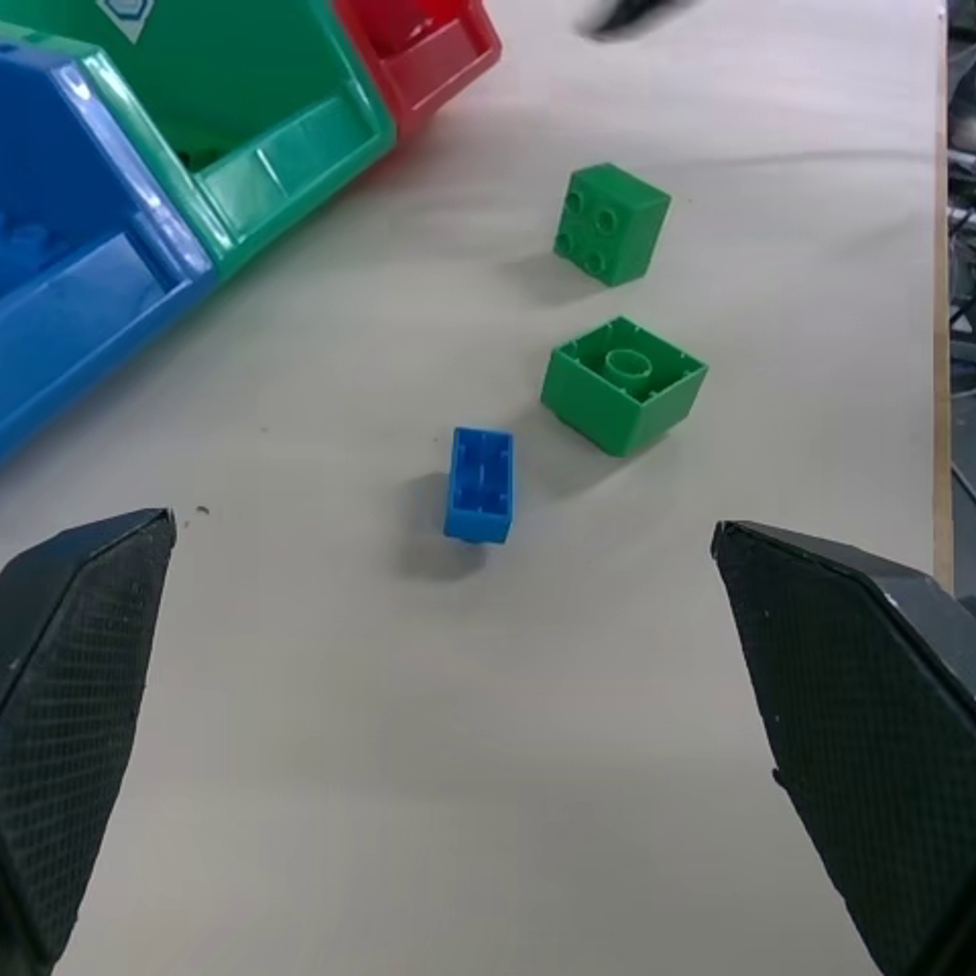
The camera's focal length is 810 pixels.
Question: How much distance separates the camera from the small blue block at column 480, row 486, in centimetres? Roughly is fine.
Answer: 19

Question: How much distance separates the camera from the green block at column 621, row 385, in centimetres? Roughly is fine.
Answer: 21

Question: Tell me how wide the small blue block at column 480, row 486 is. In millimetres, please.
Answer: 15

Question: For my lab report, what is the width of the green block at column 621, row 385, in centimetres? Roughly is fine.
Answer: 4

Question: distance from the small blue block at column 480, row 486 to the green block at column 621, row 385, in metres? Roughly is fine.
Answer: 0.05

